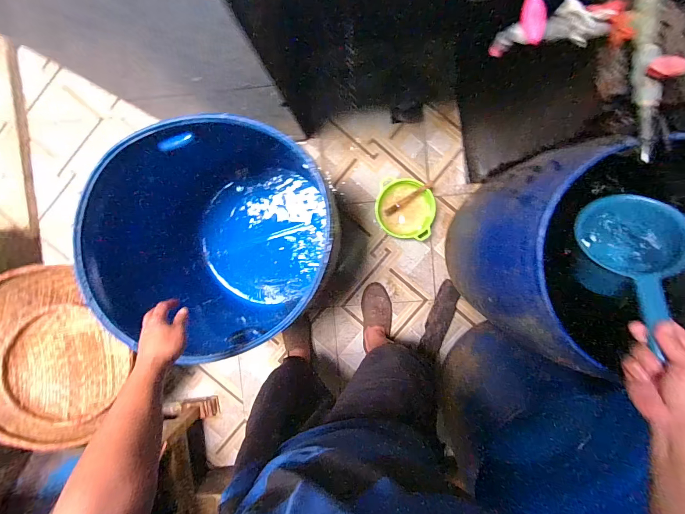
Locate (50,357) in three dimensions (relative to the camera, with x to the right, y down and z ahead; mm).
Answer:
(-943, 325, 1069)

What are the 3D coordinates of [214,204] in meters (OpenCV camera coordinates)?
(-0.489, -0.200, 1.266)

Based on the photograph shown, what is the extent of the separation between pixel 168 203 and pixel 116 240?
217mm

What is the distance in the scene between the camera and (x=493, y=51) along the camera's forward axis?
22.51 inches

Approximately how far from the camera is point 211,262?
1.298 metres

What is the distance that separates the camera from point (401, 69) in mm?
1199

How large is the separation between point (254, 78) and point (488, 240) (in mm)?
615

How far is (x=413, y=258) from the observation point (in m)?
1.286

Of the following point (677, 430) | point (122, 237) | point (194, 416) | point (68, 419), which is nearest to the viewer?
point (677, 430)

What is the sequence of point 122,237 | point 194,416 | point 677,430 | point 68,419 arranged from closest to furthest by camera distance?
point 677,430 → point 122,237 → point 68,419 → point 194,416

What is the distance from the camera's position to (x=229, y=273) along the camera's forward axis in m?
1.317

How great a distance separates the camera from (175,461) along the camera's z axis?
3.638 ft

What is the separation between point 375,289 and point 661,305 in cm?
91.3

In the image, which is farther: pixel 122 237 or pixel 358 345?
pixel 358 345

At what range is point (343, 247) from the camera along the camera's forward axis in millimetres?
1314

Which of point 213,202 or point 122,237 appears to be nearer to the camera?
point 122,237

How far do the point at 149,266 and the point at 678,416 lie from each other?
108.6 centimetres

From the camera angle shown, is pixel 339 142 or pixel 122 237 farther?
pixel 339 142

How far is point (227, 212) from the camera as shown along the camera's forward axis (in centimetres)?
129.0

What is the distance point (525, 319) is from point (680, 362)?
235mm

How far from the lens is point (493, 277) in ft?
2.242

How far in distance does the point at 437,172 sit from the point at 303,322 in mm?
783

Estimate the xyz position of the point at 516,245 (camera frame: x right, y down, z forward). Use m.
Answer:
(0.313, -0.021, 0.594)
